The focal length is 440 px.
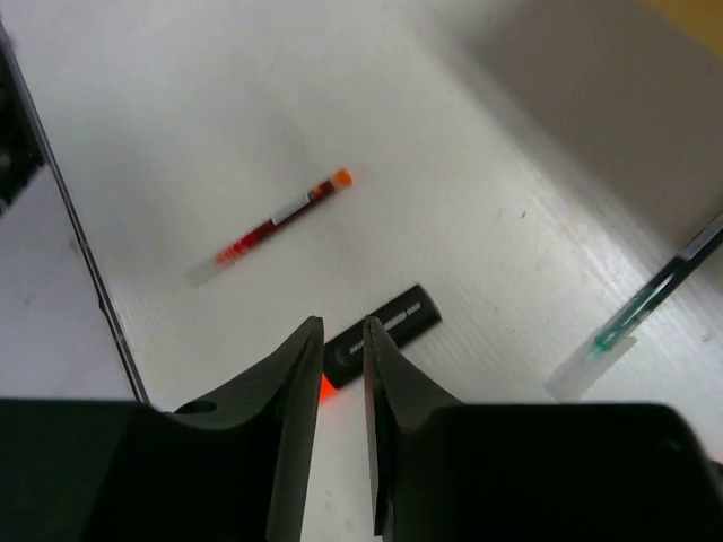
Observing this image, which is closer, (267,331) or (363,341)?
(363,341)

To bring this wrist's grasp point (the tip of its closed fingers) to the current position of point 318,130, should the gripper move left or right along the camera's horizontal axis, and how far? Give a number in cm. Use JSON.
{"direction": "left", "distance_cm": 2.3}

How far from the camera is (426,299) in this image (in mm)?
240

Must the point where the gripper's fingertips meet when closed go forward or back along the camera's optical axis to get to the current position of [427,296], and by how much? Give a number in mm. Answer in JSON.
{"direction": "forward", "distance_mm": 93}

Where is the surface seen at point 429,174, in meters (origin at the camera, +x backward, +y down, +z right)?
(-0.255, -0.060, 0.039)

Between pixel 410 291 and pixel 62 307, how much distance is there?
317 mm

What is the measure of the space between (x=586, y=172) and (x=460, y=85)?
0.087 metres

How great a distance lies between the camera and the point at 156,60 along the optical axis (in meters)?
0.369

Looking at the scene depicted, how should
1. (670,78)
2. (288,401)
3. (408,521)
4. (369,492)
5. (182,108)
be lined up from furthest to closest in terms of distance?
(182,108)
(369,492)
(670,78)
(288,401)
(408,521)

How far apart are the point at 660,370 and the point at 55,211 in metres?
0.473

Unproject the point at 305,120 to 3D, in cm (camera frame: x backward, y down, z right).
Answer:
(-29.7, -10.6, -3.8)

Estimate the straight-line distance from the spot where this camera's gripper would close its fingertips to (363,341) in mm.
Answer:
101

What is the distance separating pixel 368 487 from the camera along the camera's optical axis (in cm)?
25.1

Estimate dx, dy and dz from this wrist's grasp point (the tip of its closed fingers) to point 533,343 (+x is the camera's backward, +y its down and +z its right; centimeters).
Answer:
(-7.3, 1.7, 9.3)

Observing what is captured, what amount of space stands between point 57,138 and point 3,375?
0.228m

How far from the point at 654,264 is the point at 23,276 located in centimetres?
49.9

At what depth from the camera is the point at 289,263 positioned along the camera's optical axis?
0.952 ft

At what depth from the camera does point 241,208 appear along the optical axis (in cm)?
31.2

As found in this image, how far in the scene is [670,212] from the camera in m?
0.203

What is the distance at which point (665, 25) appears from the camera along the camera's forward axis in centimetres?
21.2

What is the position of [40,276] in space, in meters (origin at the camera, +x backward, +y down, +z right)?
(-0.399, -0.002, -0.294)

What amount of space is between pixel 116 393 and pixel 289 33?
30.0 centimetres

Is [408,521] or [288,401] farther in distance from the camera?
[288,401]

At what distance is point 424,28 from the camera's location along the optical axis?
0.875 feet

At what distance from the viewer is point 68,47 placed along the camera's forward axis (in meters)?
0.428

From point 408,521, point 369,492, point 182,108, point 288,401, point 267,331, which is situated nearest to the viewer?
point 408,521

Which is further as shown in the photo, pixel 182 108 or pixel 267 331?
pixel 182 108
